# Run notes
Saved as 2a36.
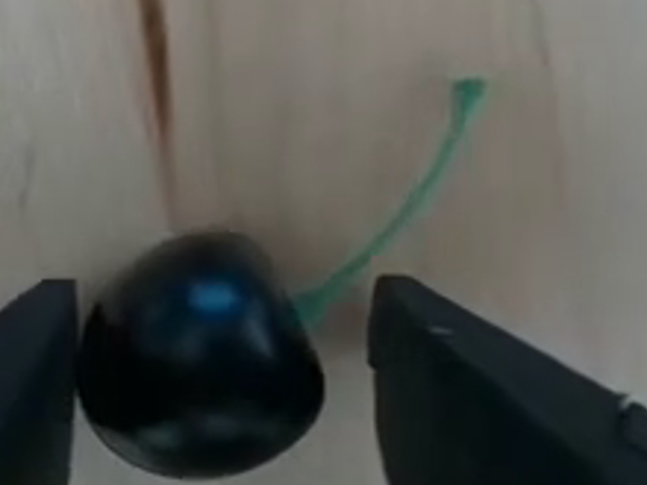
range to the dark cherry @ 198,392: 9.7 centimeters
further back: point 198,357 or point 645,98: Point 645,98
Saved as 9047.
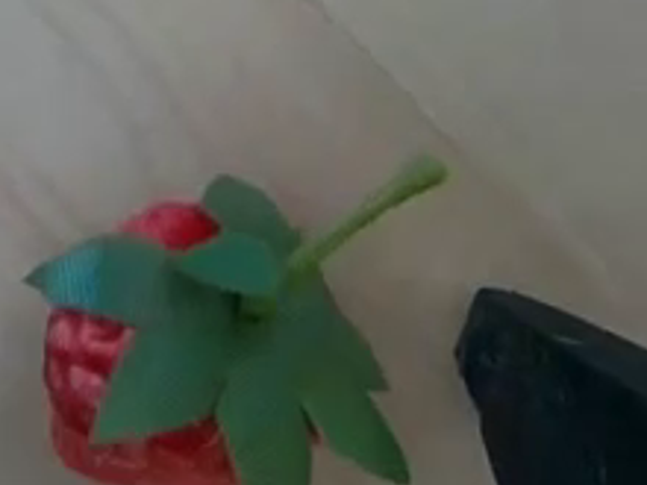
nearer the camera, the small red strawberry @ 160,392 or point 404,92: The small red strawberry @ 160,392
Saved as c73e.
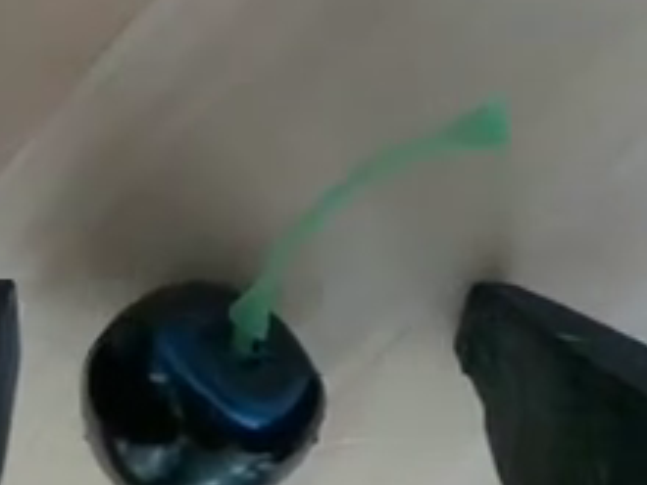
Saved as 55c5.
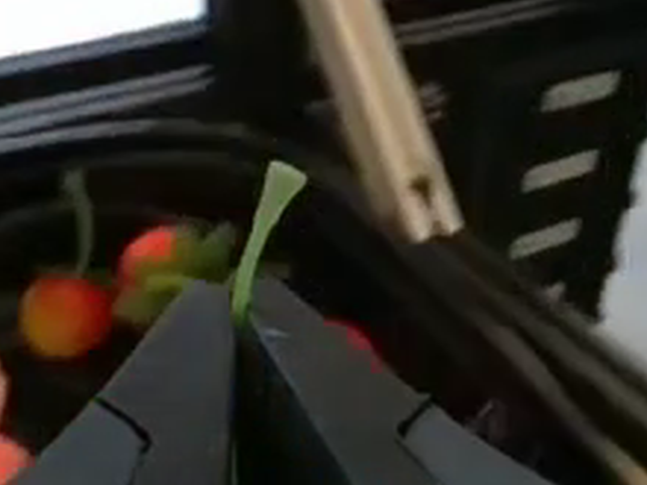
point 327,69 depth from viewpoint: 36.2 centimeters
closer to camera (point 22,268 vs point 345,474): Point 345,474
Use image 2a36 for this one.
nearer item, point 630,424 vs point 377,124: Point 630,424
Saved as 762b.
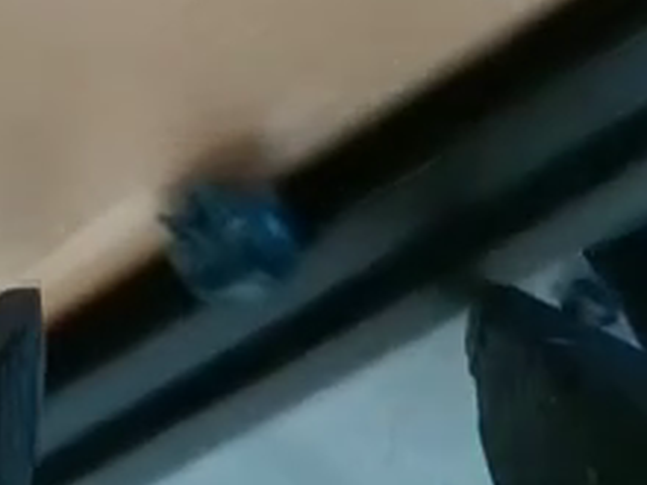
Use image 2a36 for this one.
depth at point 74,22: 10.7 centimeters
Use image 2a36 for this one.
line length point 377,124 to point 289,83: 1.2 centimeters
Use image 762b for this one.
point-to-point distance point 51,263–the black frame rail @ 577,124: 6.6 centimeters
